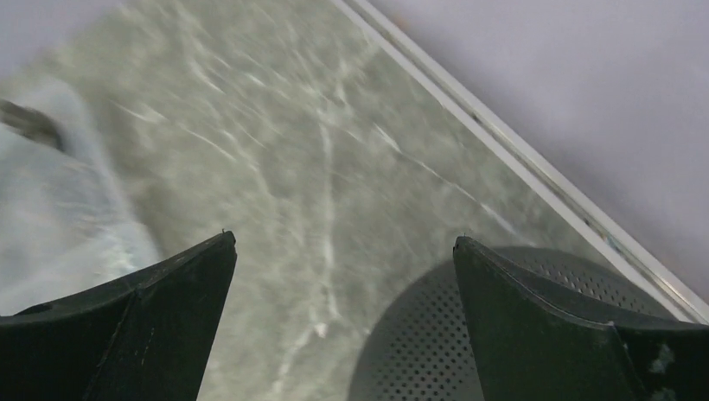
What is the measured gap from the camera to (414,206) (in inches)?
11.69

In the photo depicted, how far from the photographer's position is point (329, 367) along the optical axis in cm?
26.3

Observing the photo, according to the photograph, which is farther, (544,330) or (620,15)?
(620,15)

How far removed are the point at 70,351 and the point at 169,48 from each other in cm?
36.8

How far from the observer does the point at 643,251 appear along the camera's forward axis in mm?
292

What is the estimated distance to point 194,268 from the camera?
116 mm

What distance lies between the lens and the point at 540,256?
0.215 m

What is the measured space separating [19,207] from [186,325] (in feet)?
0.858

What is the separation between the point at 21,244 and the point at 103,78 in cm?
17.3

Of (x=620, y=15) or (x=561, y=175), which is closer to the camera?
(x=620, y=15)

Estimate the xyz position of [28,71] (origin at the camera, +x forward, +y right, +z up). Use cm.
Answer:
(36.5, -32.0, 12.7)

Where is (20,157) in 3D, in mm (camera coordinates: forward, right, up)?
(287, -257, 33)

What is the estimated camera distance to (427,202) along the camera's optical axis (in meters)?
0.297

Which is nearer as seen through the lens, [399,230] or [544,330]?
[544,330]

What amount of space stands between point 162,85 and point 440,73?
0.850ft

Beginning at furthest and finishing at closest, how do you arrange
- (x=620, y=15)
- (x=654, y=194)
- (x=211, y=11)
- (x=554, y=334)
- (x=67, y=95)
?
(x=211, y=11) > (x=67, y=95) > (x=654, y=194) > (x=620, y=15) > (x=554, y=334)

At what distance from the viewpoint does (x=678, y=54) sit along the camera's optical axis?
0.202m

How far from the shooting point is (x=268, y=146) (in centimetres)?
32.2

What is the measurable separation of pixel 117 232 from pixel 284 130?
0.488 feet

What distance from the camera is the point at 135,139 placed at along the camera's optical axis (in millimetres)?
333

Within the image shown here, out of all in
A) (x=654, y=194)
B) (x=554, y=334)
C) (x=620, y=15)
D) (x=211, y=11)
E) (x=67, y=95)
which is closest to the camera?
(x=554, y=334)

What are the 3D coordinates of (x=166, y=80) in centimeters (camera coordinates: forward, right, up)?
(35.1, -17.7, 11.3)

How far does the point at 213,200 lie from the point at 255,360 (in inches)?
5.11
